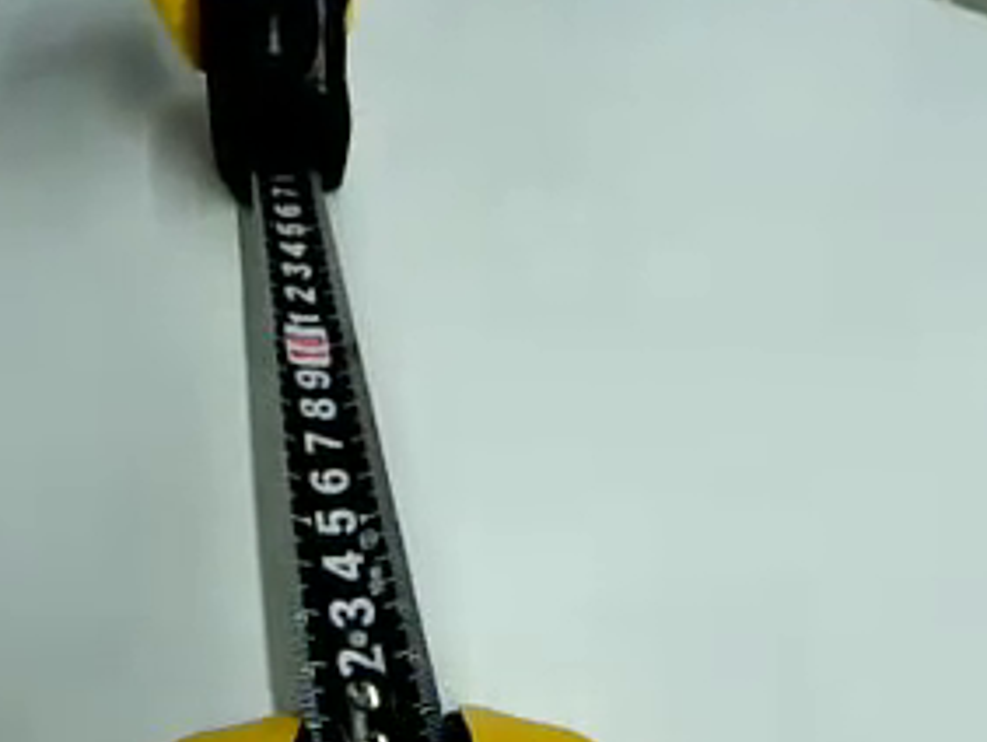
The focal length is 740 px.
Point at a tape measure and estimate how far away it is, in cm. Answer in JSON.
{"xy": [369, 708], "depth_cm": 11.0}
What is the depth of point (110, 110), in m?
0.30
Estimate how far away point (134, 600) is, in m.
0.14
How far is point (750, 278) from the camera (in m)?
0.21
